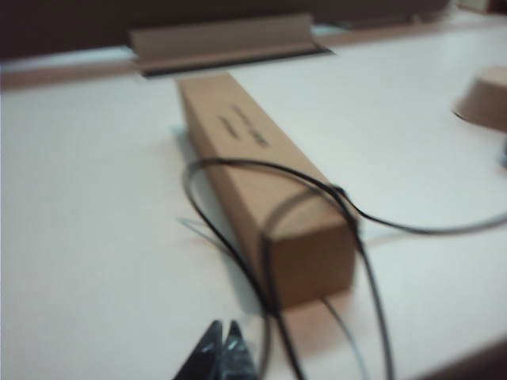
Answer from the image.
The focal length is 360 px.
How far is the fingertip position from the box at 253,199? Around 153 millimeters, I'd say.
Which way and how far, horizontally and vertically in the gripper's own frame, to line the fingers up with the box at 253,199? Move 3 millimeters right and 44 millimeters down.
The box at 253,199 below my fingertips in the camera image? No.
